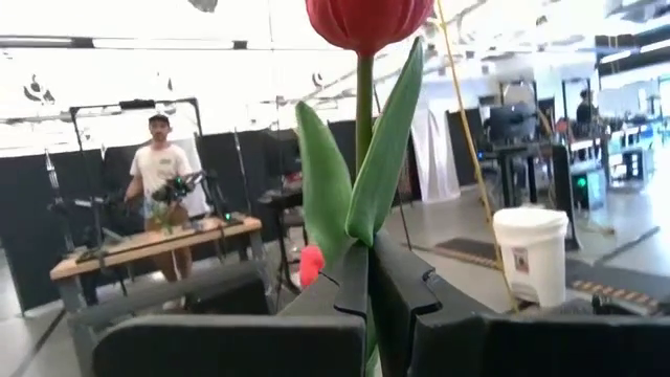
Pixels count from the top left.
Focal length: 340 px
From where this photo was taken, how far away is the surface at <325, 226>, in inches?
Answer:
The camera is 4.4 in from the surface at <325, 226>.
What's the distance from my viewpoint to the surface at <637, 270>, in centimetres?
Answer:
Approximately 247.4 cm.
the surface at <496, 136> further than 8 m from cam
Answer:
no
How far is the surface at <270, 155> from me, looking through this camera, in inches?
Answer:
Depth: 110.2 in.
